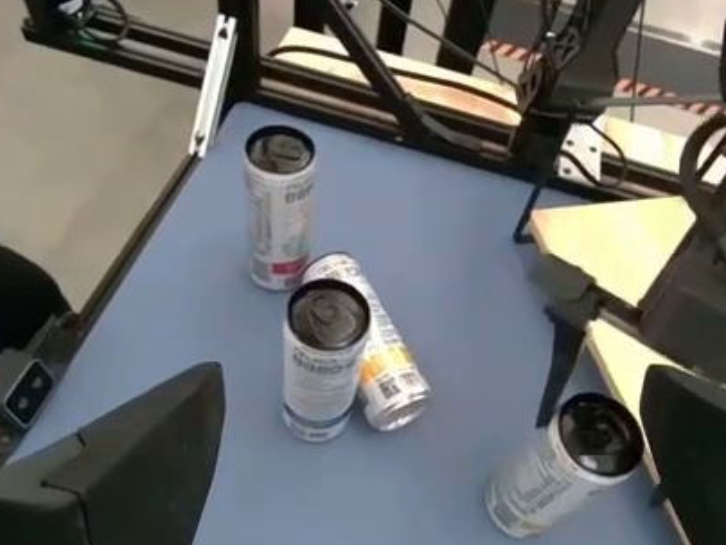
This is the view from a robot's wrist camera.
viewer distance to the spot at pixel (601, 67) (cm): 56.3
more distant of the spot at pixel (701, 243) / the spot at pixel (209, 232): spot at pixel (209, 232)
Distance (the spot at pixel (701, 243), the spot at pixel (265, 436)) (cm): 34.5
sensor-to-spot at pixel (61, 90) distance (cm): 194.1
camera range to the spot at pixel (96, 9) (cm): 74.2
